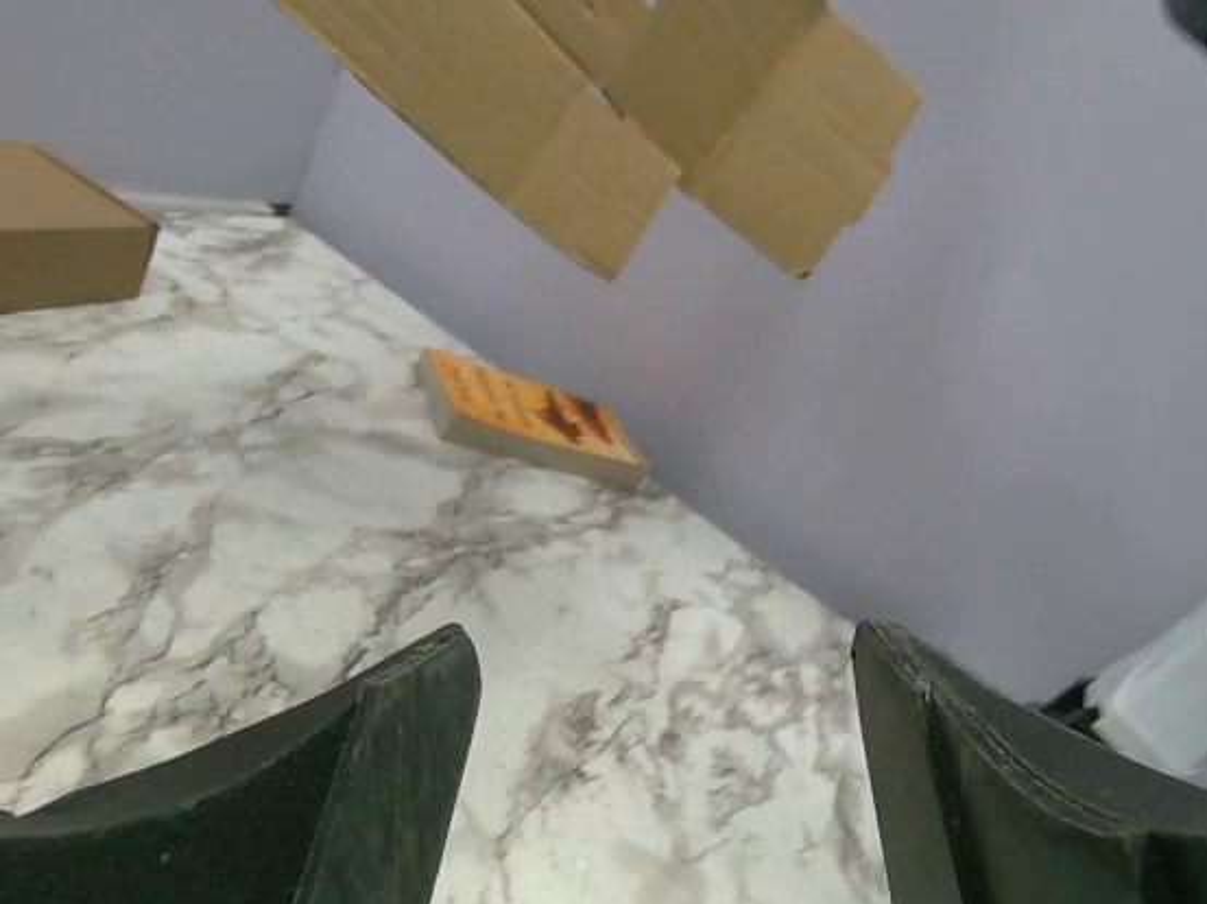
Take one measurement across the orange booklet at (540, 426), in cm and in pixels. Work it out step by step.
Physical span ≈ 18.7 cm
Endpoints: (423, 387), (645, 461)
Span in pixels = √((645 - 423)² + (461 - 387)²) = 234 px
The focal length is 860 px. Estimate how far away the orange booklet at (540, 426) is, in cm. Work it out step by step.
Distance = focal length × physical span / span in pixels = 860 × 18.7 / 234 = 68.7 cm
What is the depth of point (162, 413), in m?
0.47
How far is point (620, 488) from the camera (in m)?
0.71
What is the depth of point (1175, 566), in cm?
71.1
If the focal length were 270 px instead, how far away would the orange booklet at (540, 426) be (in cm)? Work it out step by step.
Distance = focal length × physical span / span in pixels = 270 × 18.7 / 234 = 21.6 cm
